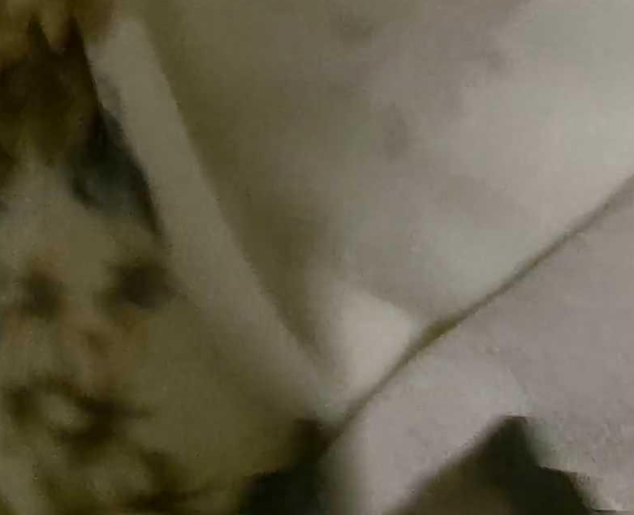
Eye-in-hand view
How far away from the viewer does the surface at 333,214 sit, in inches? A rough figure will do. About 3 in from the camera.
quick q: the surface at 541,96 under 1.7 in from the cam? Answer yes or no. No.
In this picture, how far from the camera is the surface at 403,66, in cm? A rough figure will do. I'd estimate 9 cm.
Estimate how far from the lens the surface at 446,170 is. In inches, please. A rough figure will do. I'd estimate 3 in.
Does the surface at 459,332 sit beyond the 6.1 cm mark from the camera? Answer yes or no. Yes.
